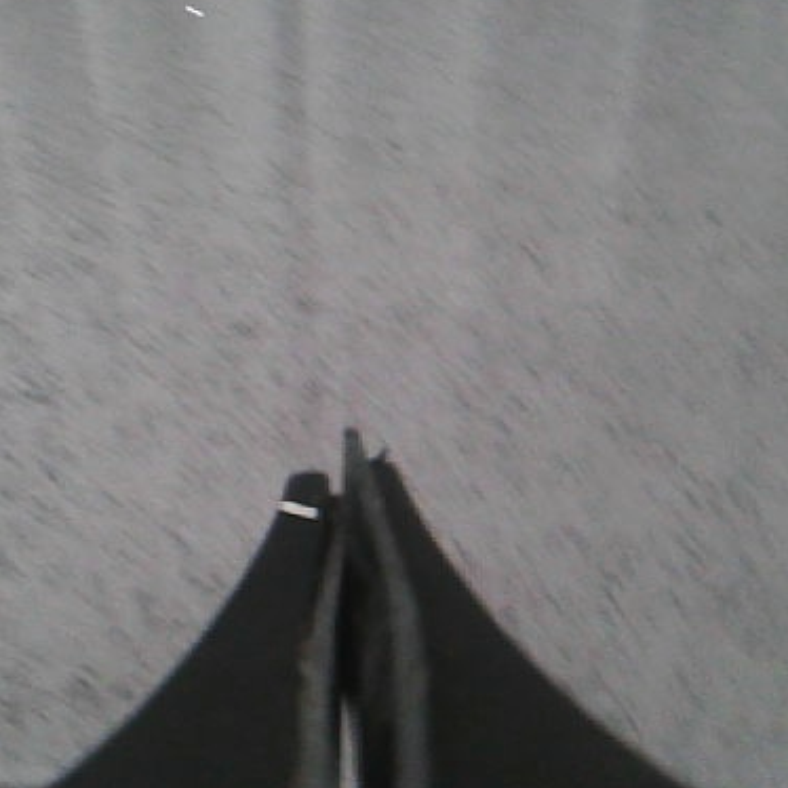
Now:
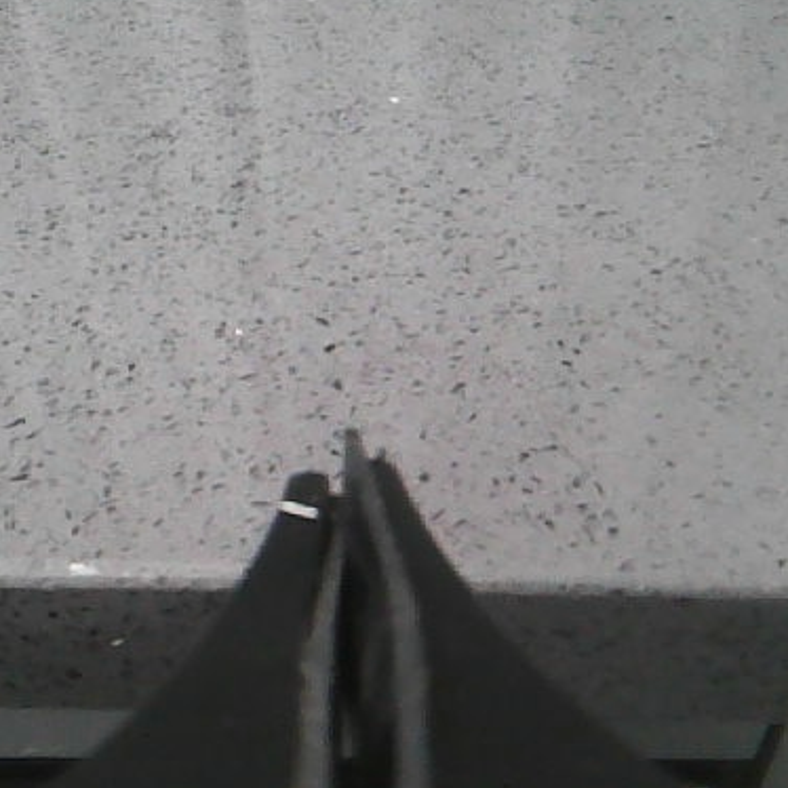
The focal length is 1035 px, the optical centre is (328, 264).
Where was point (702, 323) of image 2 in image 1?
[737, 565]
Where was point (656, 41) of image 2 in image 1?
[703, 246]
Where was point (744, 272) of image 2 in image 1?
[778, 512]
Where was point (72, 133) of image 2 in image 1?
[167, 328]
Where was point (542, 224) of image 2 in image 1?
[591, 447]
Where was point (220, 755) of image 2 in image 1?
on the gripper
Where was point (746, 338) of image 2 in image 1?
[777, 584]
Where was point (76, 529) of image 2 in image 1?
hidden
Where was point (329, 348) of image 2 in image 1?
hidden
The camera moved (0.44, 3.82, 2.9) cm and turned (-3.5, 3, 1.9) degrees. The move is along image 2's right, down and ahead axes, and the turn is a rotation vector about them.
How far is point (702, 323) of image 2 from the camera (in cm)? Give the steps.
Match in image 1: (737, 565)
Lens distortion: small
With the camera's turn undone = (737, 565) rotated by (3.5, -3, -1.9) degrees = (678, 480)
Disparity in y = 480 − 323 = 157 px
Pixels from centre = 480 − 264 = 216 px
Depth = (focal length × move down − pixels from centre × move ahead) ÷ disparity = (1035 × 3.82 − 216 × 2.9) ÷ 157 = (3953.7 − 626.4) ÷ 157 = 3327.3 ÷ 157 = 21.2 cm
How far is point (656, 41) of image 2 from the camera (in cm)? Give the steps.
Match in image 1: (703, 246)
Lens distortion: small
With the camera's turn undone = (703, 246) rotated by (3.5, -3, -1.9) degrees = (642, 172)
Disparity in y = 172 − 41 = 131 px
Pixels from centre = 172 − 264 = -92 px
Depth = (focal length × move down − pixels from centre × move ahead) ÷ disparity = (1035 × 3.82 − (-92) × 2.9) ÷ 131 = (3953.7 − (-266.8)) ÷ 131 = 4220.5 ÷ 131 = 32.2 cm
